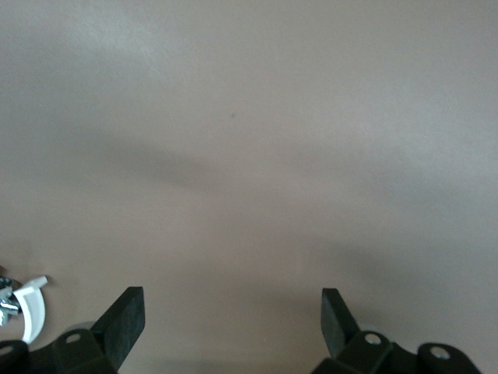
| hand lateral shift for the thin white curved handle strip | Left: 10.2 inches |
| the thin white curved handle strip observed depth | 14.2 inches |
